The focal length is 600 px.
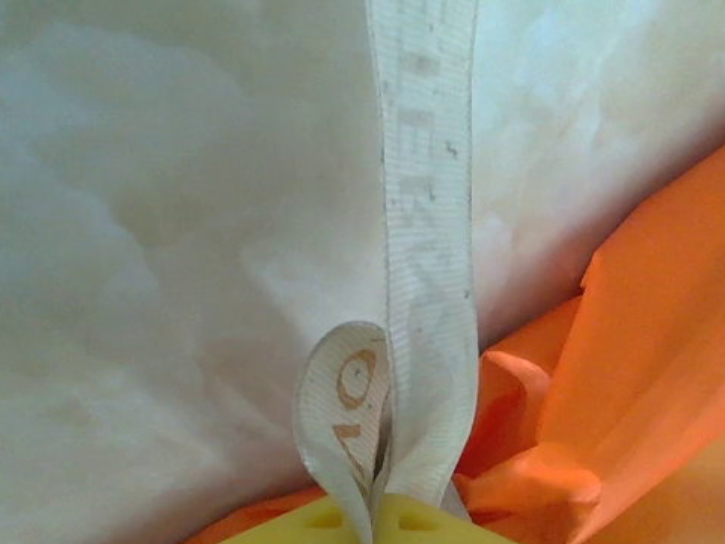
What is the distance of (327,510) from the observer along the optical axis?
0.082 meters

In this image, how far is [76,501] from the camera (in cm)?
11.5

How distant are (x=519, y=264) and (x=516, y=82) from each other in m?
0.048

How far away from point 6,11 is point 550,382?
122 mm

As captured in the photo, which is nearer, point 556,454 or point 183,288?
point 183,288

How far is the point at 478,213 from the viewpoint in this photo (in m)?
0.126

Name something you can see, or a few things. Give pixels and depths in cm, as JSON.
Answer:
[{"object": "pale beige ribbon", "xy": [424, 166], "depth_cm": 9.9}]

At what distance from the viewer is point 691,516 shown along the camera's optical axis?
0.428ft

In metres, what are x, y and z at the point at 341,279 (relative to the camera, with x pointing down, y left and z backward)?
(0.002, 0.004, -0.117)

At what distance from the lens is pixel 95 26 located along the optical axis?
73 mm

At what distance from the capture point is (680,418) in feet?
0.396

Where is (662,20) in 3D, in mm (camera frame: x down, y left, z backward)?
(-51, -61, -122)

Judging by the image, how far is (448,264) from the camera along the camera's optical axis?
0.105 metres

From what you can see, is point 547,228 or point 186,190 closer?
point 186,190

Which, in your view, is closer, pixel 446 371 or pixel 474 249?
pixel 446 371

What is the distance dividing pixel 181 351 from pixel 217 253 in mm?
21

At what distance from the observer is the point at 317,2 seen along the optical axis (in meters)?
0.085
